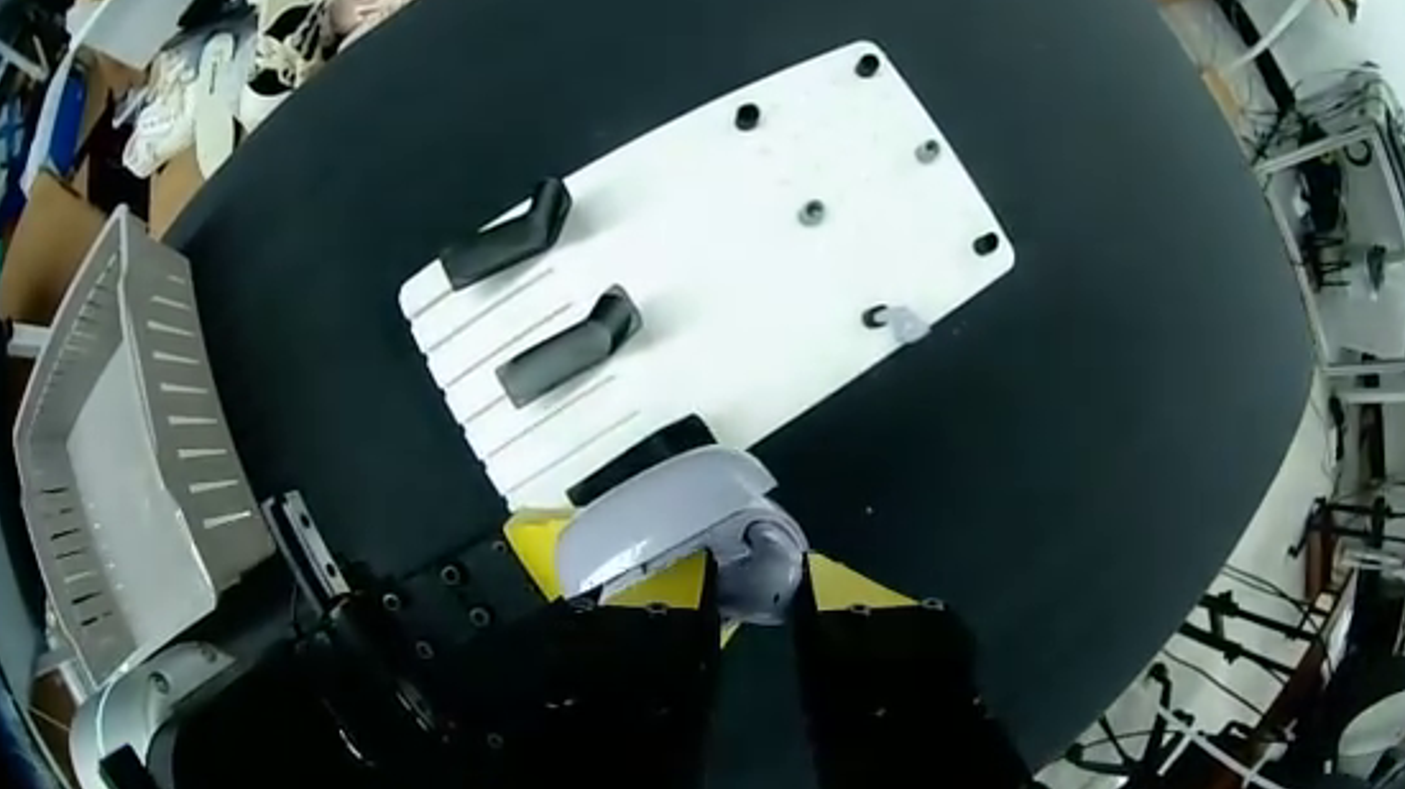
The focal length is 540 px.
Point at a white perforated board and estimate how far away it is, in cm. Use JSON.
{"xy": [752, 297], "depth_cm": 25.6}
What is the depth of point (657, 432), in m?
0.229
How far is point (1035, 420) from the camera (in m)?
0.287
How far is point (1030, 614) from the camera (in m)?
0.282
